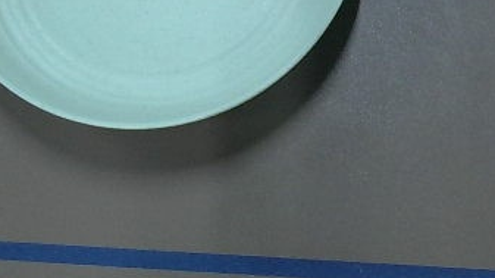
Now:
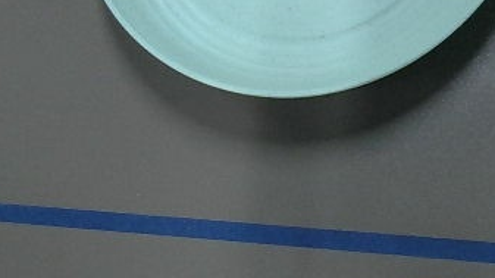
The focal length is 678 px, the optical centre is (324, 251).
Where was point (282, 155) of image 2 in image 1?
[142, 182]
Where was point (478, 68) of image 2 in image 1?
[321, 101]
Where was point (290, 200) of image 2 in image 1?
[149, 225]
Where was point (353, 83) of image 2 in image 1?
[201, 116]
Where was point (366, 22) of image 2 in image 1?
[217, 59]
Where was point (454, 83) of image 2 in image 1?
[300, 115]
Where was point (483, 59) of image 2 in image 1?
[326, 93]
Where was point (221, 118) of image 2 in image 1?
[82, 148]
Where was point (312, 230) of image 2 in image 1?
[170, 253]
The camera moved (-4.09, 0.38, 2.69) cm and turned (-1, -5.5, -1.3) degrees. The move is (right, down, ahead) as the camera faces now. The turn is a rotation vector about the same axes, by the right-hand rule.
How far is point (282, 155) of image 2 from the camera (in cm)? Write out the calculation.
Match in image 1: (142, 182)
Lens distortion: small
Without the rotation = (142, 182) rotated by (1, 5.5, 1.3) degrees = (212, 168)
Disparity in x = 212 − 282 = -70 px
Pixels from centre = 212 − 324 = -112 px
Depth = (focal length × move right − pixels from centre × move ahead) ÷ disparity = (678 × (-4.09) − (-112) × 2.69) ÷ (-70) = (-2773.02 − (-301.28)) ÷ (-70) = -2471.74 ÷ (-70) = 35.3 cm
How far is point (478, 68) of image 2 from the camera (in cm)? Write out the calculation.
Match in image 1: (321, 101)
Lens distortion: small
Without the rotation = (321, 101) rotated by (1, 5.5, 1.3) degrees = (390, 89)
Disparity in x = 390 − 478 = -88 px
Pixels from centre = 390 − 324 = 66 px
Depth = (focal length × move right − pixels from centre × move ahead) ÷ disparity = (678 × (-4.09) − 66 × 2.69) ÷ (-88) = (-2773.02 − 177.54) ÷ (-88) = -2950.56 ÷ (-88) = 33.5 cm
